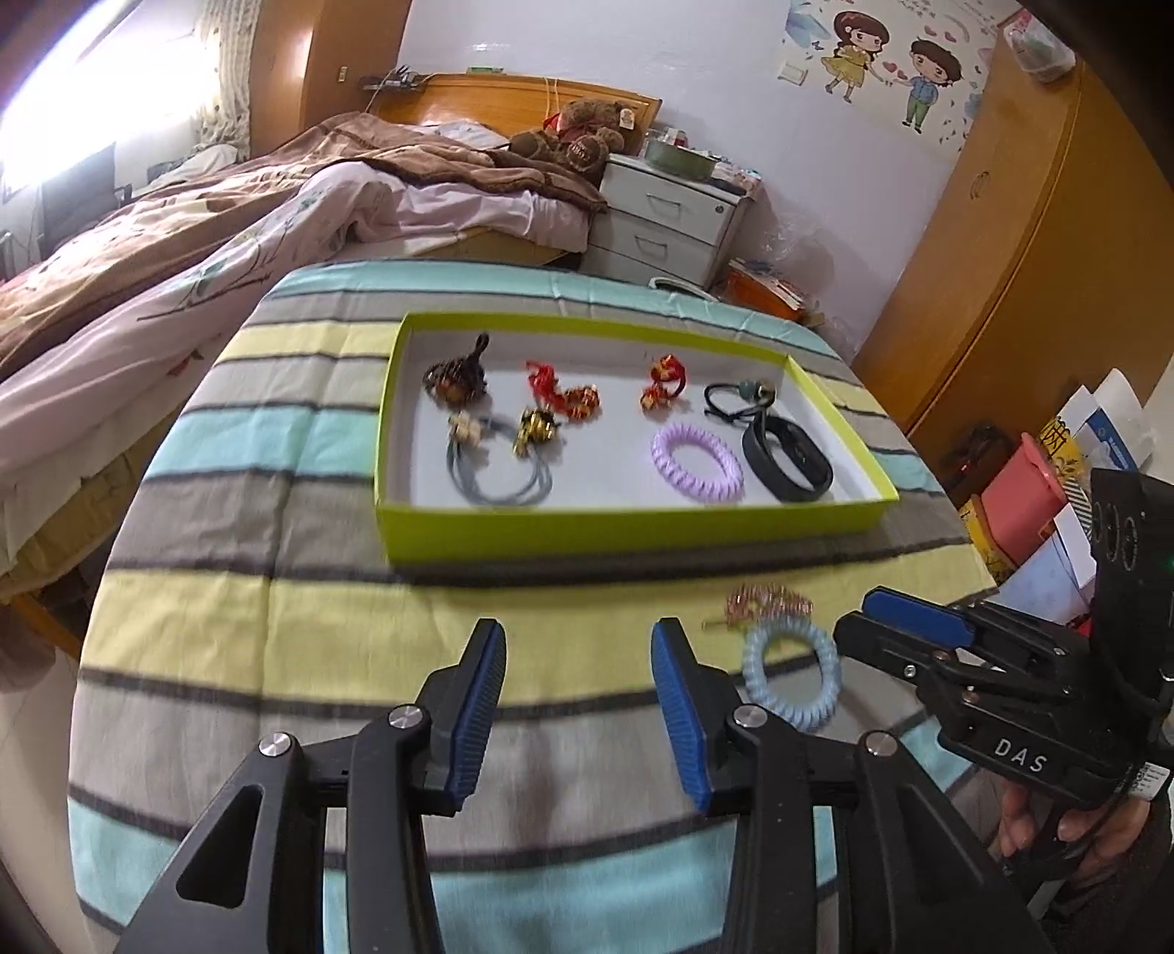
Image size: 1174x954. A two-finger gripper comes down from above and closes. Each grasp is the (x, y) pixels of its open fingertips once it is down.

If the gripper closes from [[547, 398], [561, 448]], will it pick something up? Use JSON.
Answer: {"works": false, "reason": "blocked"}

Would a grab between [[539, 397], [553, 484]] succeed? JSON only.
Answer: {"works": false, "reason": "blocked"}

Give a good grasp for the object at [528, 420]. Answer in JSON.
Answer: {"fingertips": [[486, 426], [580, 450]]}

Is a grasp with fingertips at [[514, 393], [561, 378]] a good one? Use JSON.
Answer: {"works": true}

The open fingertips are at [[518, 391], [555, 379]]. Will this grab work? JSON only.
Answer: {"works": true}

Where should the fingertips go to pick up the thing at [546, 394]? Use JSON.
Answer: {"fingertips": [[518, 391], [560, 382]]}

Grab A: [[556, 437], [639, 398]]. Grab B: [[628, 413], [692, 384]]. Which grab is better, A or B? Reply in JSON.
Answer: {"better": "B", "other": "finger_hits_object"}

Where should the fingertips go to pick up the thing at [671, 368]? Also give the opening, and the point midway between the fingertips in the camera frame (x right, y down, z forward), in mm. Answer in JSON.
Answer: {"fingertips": [[630, 375], [679, 408]], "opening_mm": 38, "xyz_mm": [45, -75, 270]}

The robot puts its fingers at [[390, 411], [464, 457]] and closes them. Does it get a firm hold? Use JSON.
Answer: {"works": false, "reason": "blocked"}

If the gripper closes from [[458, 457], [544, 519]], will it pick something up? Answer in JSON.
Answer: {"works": false, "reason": "finger_hits_object"}

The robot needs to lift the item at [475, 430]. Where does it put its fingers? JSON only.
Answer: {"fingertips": [[434, 427], [491, 465]]}

